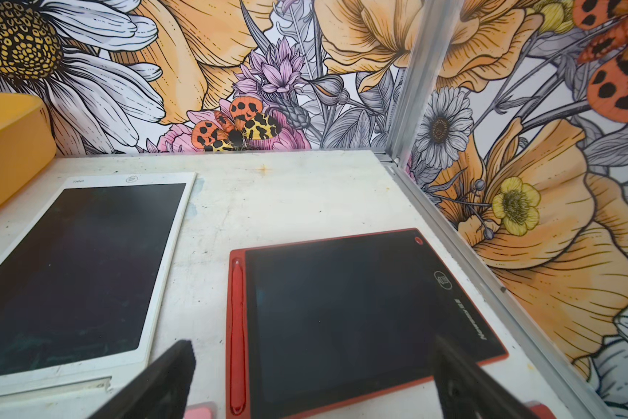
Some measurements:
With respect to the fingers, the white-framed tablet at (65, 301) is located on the left.
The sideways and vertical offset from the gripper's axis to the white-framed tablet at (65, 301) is 20 centimetres left and 6 centimetres down.
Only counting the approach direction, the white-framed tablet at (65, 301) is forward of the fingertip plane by 8 centimetres.
